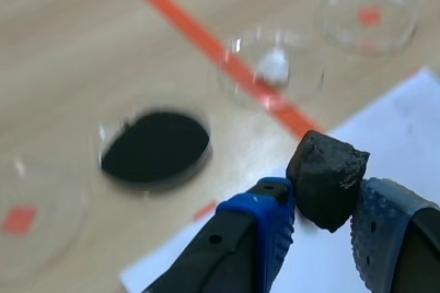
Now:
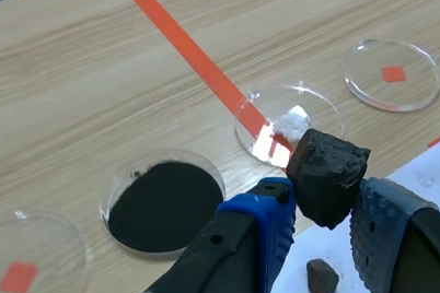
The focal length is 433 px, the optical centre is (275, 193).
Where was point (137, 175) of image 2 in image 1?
[126, 125]
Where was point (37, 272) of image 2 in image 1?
[36, 213]
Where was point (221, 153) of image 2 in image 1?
[206, 100]
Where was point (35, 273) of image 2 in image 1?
[34, 214]
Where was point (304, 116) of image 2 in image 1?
[285, 61]
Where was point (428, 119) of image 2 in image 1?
[405, 55]
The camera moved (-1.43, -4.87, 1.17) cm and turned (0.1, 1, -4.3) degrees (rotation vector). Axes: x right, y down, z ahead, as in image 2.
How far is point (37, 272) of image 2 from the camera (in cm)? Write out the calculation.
Same point in image 1: (36, 213)
Lens distortion: small
Without the rotation = (36, 213) rotated by (-0.1, -1, 4.3) degrees = (25, 196)
Shift in y = 196 - 272 = -76 px
Pixels from centre = 196 - 193 = 3 px
Depth = (focal length · move down - pixels from centre · move ahead) / shift = (433 · (-4.87) - 3 · 1.17) / (-76) = (-2108.71 - 3.51) / (-76) = -2112.22 / (-76) = 27.8 cm
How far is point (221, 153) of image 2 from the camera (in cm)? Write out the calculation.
Same point in image 1: (206, 100)
Lens distortion: small
Without the rotation = (206, 100) rotated by (-0.1, -1, 4.3) degrees = (205, 95)
Shift in y = 95 - 153 = -58 px
Pixels from centre = 95 - 193 = -98 px
Depth = (focal length · move down - pixels from centre · move ahead) / shift = (433 · (-4.87) - (-98) · 1.17) / (-58) = (-2108.71 - (-114.66)) / (-58) = -1994.05 / (-58) = 34.4 cm
